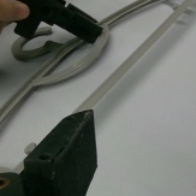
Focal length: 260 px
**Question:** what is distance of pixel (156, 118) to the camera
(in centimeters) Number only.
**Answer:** 22.2

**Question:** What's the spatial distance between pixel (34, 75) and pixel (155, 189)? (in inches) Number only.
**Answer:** 7.7

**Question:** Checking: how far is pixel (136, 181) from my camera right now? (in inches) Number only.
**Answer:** 7.4

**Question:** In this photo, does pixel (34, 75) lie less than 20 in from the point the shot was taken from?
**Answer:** yes

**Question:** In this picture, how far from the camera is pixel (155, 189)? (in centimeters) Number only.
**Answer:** 17.8

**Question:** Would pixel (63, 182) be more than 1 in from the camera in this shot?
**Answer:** yes

